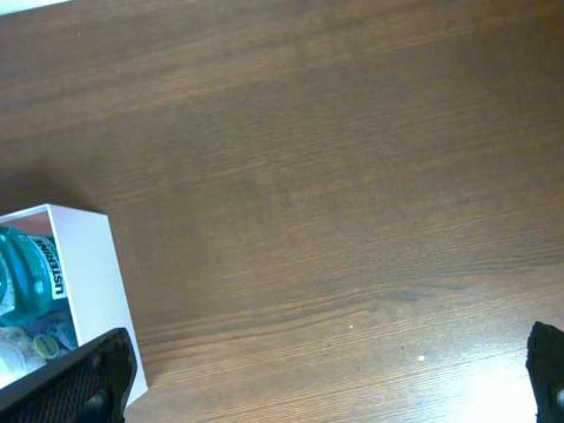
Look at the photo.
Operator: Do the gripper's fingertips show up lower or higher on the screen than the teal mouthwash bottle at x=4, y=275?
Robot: In the camera image, the gripper's fingertips appear lower than the teal mouthwash bottle at x=4, y=275.
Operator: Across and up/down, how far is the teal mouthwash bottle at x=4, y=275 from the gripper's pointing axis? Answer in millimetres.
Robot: It's 231 millimetres left and 88 millimetres down.
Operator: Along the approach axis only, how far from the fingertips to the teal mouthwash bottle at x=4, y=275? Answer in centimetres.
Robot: Roughly 15.9 centimetres ahead of the tips.
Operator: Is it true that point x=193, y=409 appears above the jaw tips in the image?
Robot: No.
